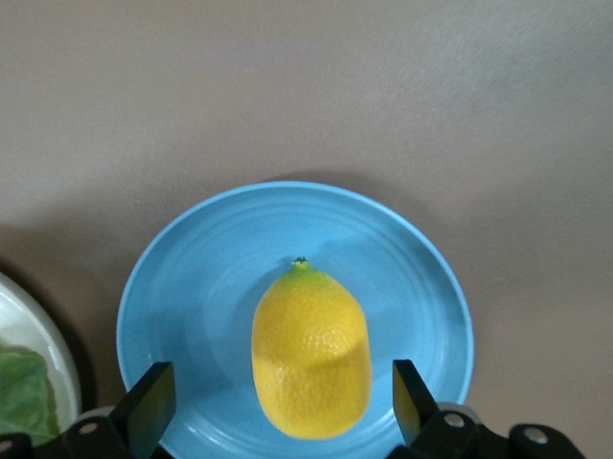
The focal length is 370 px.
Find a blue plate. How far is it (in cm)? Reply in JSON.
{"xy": [198, 281], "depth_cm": 21.5}
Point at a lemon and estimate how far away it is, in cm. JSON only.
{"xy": [309, 338], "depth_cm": 16.6}
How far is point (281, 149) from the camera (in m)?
0.208
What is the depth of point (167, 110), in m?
0.206
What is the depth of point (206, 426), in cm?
22.7
